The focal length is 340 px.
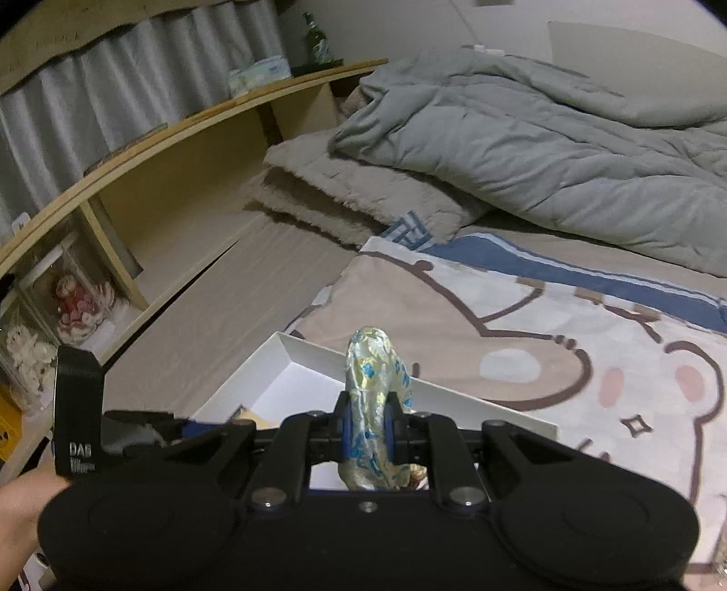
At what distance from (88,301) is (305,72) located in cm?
78.9

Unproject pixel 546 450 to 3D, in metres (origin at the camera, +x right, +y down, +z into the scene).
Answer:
(0.043, 0.033, 0.070)

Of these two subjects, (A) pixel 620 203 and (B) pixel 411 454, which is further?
(A) pixel 620 203

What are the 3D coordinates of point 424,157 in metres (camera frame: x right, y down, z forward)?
(0.089, -0.261, 0.511)

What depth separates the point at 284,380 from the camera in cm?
39.1

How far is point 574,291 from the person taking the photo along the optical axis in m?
0.360

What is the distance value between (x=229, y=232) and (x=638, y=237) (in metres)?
0.811

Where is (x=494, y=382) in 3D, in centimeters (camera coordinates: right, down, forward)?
(12.7, 6.8, 32.9)

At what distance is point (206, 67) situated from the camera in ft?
2.426

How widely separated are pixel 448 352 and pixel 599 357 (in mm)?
173

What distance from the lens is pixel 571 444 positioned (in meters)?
0.251

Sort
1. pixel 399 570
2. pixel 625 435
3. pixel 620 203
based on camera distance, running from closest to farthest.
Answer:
pixel 399 570
pixel 625 435
pixel 620 203

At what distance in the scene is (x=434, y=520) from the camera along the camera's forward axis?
0.164 feet

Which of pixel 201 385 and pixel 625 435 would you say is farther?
pixel 201 385

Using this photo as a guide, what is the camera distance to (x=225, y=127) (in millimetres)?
813

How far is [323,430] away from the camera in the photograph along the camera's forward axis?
9.8 cm

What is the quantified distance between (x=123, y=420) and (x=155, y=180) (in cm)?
72.8

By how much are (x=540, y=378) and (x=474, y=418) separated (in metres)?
0.094

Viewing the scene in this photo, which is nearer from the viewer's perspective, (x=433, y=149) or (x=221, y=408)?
(x=221, y=408)

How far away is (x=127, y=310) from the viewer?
576 mm

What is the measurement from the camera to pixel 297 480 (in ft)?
0.200

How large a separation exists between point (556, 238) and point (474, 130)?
22.9 cm

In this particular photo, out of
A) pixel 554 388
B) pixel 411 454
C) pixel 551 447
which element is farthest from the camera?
pixel 554 388
